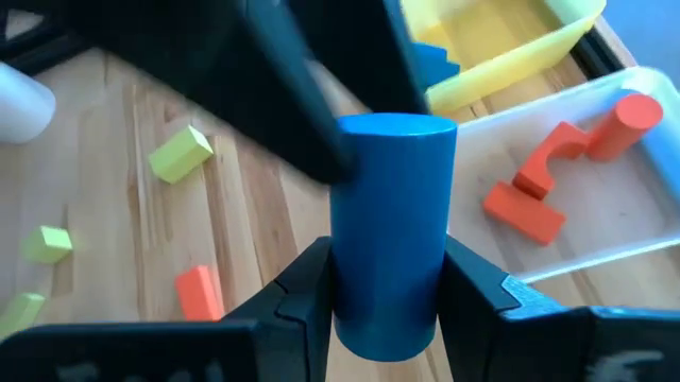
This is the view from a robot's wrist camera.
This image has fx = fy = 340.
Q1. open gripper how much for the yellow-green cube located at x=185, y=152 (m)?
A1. roughly 0.039 metres

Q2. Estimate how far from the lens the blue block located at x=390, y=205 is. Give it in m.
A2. roughly 0.075 metres

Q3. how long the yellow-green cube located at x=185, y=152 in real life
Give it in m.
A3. roughly 0.068 metres

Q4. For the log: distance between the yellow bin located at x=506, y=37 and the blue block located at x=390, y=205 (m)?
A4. roughly 0.366 metres

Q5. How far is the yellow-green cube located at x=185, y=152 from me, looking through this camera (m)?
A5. roughly 0.377 metres

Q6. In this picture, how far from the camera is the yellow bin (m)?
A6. roughly 0.359 metres

